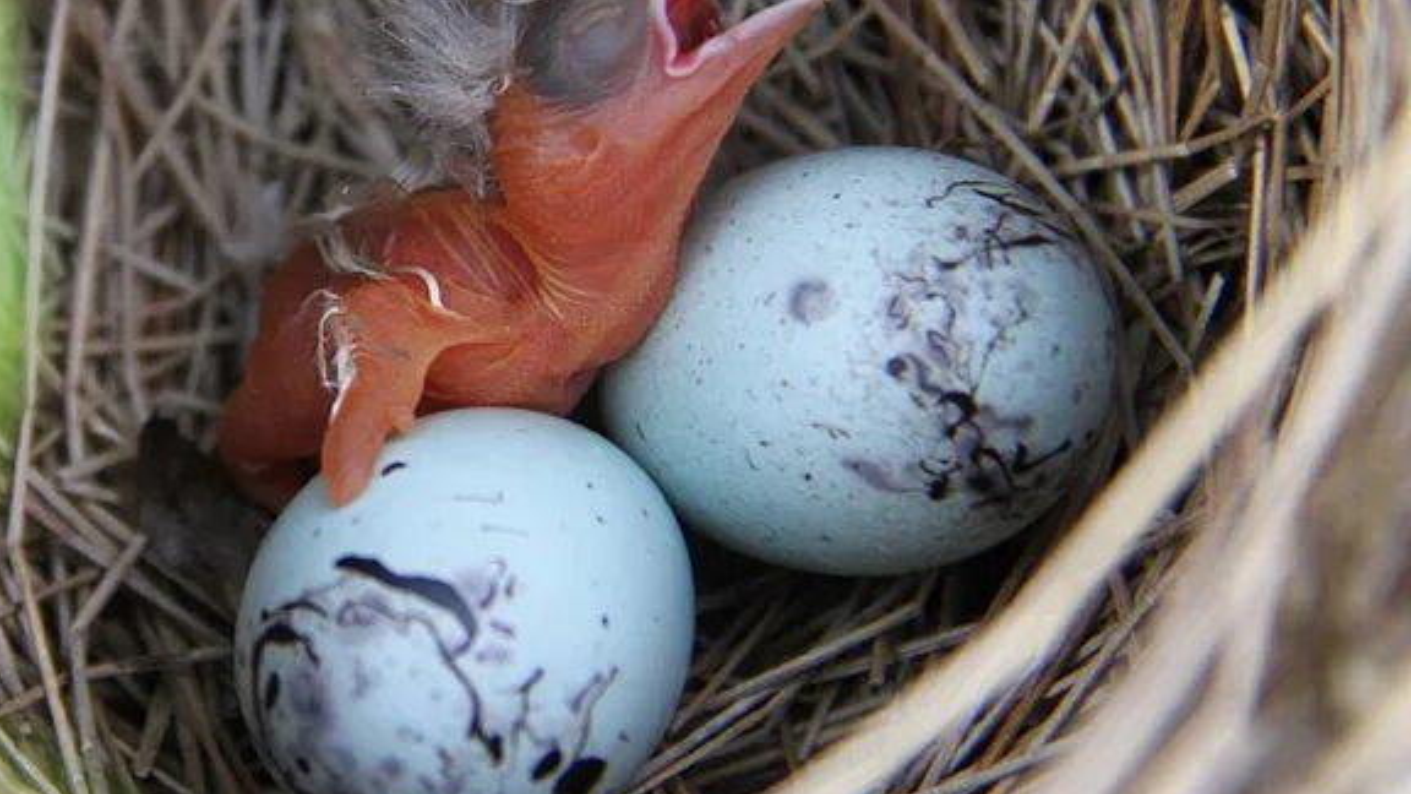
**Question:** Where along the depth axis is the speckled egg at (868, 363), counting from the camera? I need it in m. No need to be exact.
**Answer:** Approximately 0.12 metres

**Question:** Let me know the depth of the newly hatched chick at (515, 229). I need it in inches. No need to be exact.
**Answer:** Approximately 5 inches

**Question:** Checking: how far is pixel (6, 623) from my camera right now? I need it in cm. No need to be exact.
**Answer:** Approximately 12 centimetres

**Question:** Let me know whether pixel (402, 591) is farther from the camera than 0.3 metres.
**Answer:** No

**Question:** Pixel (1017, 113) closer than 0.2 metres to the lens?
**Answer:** Yes

